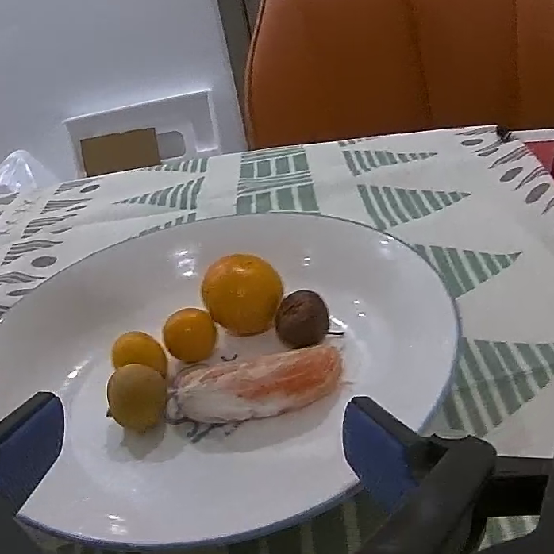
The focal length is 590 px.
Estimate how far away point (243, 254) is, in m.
0.308
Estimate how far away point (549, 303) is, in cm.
24.3
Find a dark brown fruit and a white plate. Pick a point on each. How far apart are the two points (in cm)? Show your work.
Dark brown fruit: at (304, 313), depth ≈ 25.3 cm
White plate: at (176, 485), depth ≈ 20.8 cm
Difference across the image ≈ 8.1 cm
Depth difference = 25.3 - 20.8 = 4.5 cm
Straight-line distance = √(difference across the image² + depth difference²) = √(8.1² + 4.5²) = 9.3 cm
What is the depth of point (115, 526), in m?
0.169
